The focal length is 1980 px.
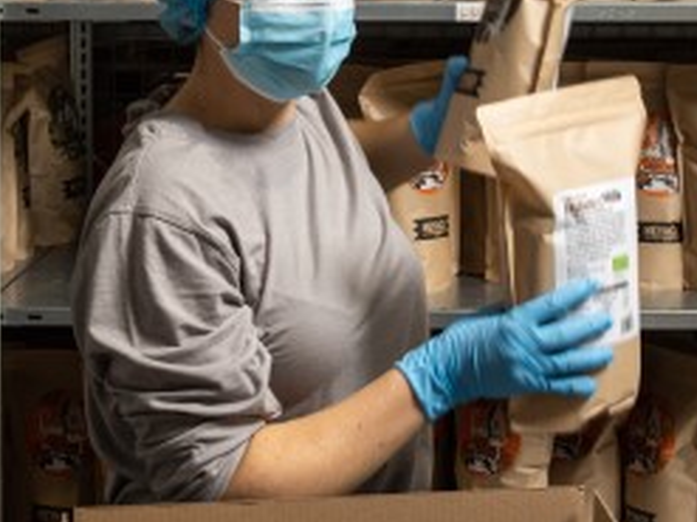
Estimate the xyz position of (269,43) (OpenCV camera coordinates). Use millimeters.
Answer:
(-83, -228, 2082)

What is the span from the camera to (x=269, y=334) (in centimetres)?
207

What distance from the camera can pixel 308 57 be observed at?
211 centimetres

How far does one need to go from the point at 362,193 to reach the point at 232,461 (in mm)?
387

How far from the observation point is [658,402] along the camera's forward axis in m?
3.14

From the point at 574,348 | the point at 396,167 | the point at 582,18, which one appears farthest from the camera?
the point at 582,18

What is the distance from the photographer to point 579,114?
193cm

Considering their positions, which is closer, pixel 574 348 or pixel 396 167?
pixel 574 348

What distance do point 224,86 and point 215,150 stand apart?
8 centimetres

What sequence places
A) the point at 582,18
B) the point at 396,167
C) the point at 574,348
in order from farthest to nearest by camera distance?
the point at 582,18 → the point at 396,167 → the point at 574,348

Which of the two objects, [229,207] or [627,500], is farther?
[627,500]

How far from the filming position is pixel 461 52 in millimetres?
3390

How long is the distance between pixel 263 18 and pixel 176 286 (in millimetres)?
309

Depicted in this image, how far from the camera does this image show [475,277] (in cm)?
318

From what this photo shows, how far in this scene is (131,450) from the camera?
205 cm

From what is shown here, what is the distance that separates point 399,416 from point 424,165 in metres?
0.57

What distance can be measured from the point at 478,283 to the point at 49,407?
706 millimetres

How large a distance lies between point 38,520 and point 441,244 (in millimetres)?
777

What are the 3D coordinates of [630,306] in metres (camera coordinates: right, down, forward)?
(0.28, 0.05, 2.00)

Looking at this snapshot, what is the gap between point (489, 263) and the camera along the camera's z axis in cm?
316

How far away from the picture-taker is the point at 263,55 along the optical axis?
209 centimetres

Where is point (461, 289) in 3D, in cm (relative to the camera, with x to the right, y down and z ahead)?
(18, 4, 311)

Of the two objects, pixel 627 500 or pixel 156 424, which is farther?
pixel 627 500
